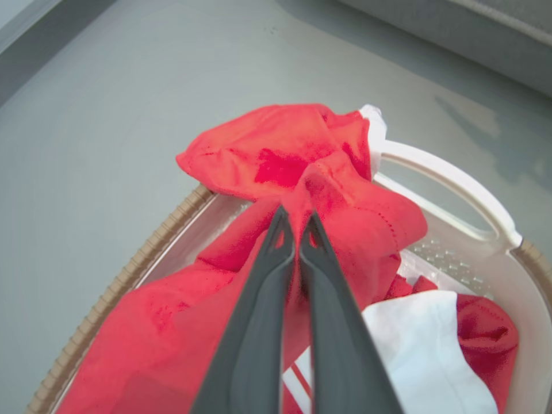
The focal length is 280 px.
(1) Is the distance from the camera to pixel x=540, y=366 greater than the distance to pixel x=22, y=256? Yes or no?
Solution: No
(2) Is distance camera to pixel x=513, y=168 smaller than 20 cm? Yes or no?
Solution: No
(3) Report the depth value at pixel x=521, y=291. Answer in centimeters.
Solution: 15.1 cm
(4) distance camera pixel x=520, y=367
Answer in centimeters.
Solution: 14.6 cm
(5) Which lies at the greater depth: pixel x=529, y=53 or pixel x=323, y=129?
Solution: Pixel x=529, y=53
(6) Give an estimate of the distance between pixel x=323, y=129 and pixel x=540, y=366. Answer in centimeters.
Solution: 18.4 cm
